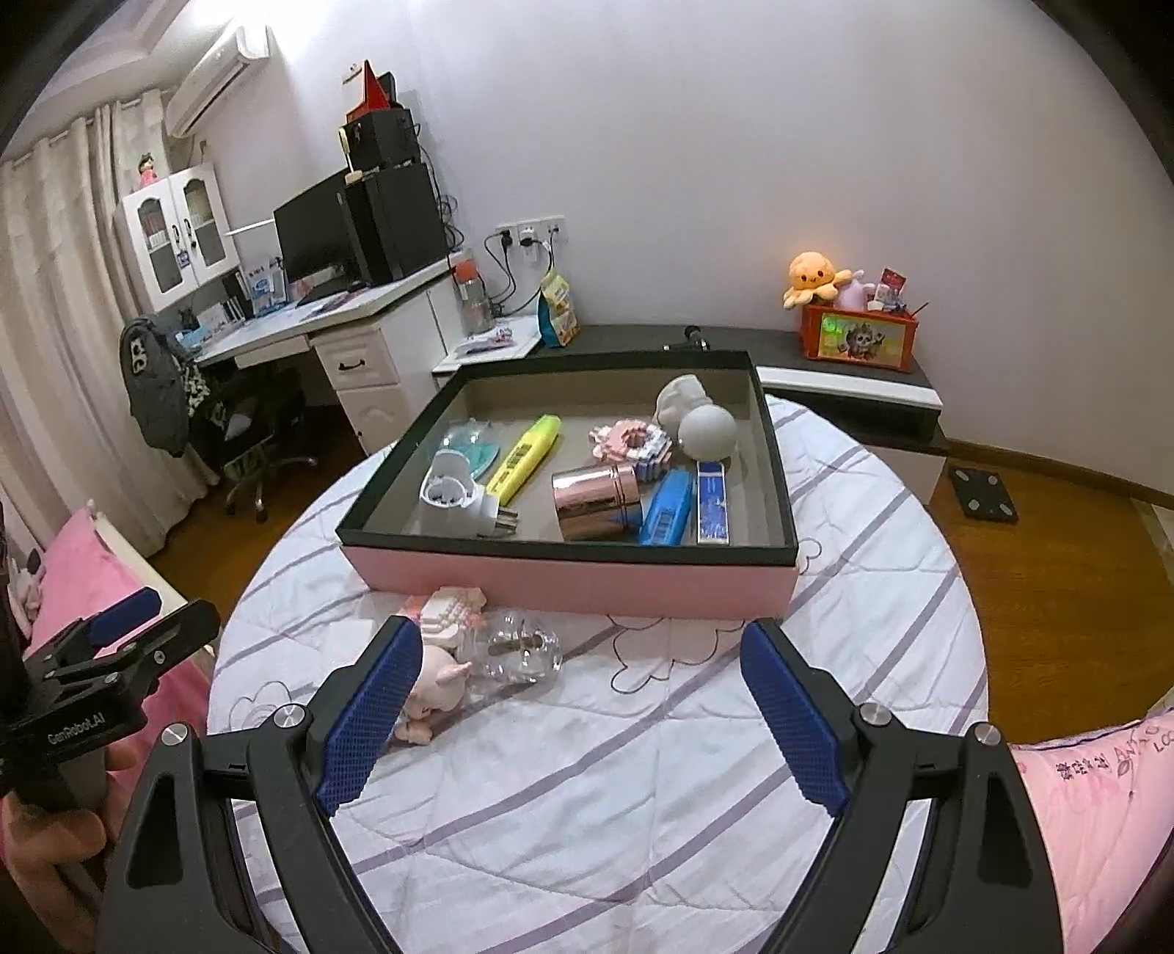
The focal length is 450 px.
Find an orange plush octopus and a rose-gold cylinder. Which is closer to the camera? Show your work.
Orange plush octopus: pixel (813, 273), depth ≈ 96.2 cm
Rose-gold cylinder: pixel (596, 501), depth ≈ 27.2 cm
Depths: 27.2 < 96.2
Closer to the camera: rose-gold cylinder
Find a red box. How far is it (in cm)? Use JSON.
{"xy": [878, 339], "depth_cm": 96.3}
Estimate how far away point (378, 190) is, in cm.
99.4
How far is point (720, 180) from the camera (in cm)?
100.6
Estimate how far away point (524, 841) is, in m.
0.167
